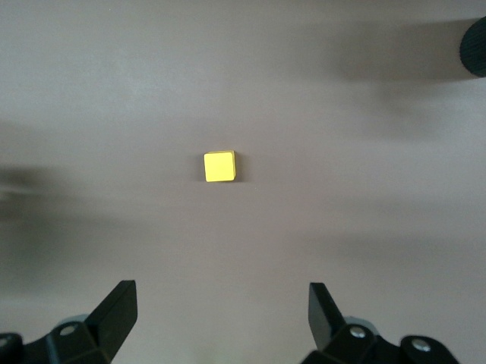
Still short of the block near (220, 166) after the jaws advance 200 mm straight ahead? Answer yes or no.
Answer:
yes
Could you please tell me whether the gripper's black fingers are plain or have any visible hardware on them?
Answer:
The black fingers are mostly plain, with round, silvery screw-like fasteners visible on them.
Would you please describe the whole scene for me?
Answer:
A small yellow block sits on a plain grey surface with soft shadows across it. Two black gripper fingers reach in from the bottom corners, and part of a dark, rounded object shows at the upper right edge. There is also a dark, blurry patch at the left edge.
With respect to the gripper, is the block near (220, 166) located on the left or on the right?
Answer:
left
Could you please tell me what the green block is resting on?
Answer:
The block is actually yellow; it's on a grey surface.
